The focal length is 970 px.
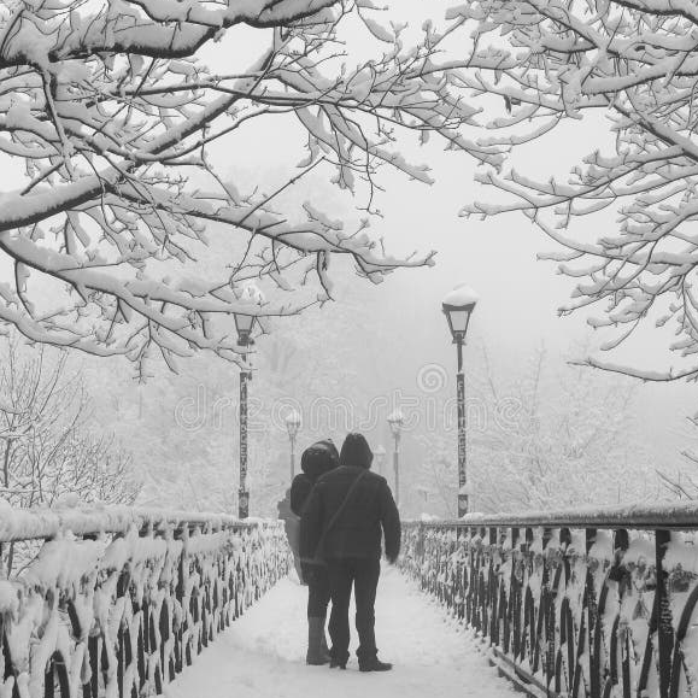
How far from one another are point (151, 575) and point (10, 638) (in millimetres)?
2290

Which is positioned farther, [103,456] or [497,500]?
[497,500]

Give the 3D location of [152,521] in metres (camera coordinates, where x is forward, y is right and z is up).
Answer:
(5.27, -1.08, -0.95)

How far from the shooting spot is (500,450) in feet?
112

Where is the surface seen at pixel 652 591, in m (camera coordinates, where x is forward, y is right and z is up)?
(3.46, 1.10, -0.88)

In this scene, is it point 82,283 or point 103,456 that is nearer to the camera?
point 82,283

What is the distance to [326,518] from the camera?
757cm

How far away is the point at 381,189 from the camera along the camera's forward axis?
595 centimetres

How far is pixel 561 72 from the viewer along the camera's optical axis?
5.64 metres

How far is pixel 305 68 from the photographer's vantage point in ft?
19.1

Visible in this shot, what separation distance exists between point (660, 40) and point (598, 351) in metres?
1.78

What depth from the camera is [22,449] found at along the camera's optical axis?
1704 centimetres

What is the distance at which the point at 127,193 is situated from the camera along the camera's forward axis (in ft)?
19.4

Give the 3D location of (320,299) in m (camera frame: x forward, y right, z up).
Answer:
(6.79, -0.20, 0.34)

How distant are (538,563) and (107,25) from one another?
374 cm

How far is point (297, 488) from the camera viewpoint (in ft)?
31.9

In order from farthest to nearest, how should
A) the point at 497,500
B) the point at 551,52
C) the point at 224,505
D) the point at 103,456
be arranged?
the point at 224,505 > the point at 497,500 > the point at 103,456 > the point at 551,52

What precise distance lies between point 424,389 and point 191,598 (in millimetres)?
59003

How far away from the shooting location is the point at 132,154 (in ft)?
16.2

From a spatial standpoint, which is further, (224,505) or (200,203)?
(224,505)

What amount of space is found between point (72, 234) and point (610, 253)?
172 inches

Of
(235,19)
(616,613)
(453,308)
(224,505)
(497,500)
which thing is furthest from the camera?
(224,505)

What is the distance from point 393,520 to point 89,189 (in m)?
3.39
